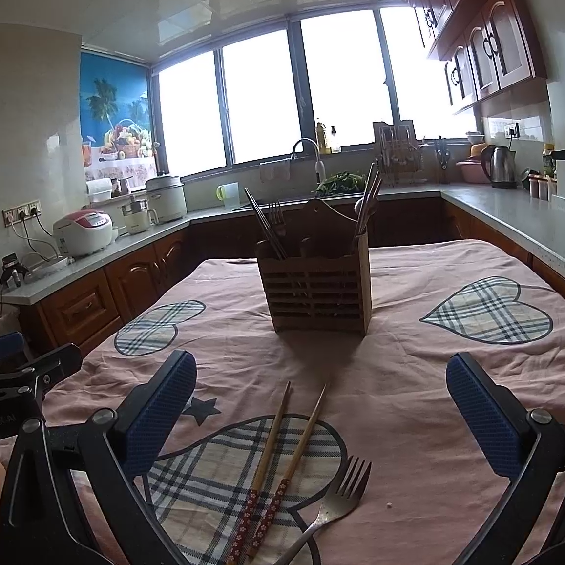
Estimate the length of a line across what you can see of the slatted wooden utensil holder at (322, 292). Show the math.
True span ≈ 18.7 cm
Edge pixels: (309, 201), (317, 329)
Apparent span = sqrt((317 - 309)^2 + (329 - 201)^2) = 128 px
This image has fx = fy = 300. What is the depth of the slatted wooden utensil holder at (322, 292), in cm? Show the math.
Distance = focal length * true span / apparent span = 300 * 18.7 / 128 = 43.8 cm
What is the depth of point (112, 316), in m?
1.04
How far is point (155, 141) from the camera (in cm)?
221.3
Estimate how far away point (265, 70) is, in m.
1.98
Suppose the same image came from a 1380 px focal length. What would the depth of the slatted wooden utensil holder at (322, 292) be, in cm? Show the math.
Distance = focal length * true span / apparent span = 1380 * 18.7 / 128 = 201.6 cm
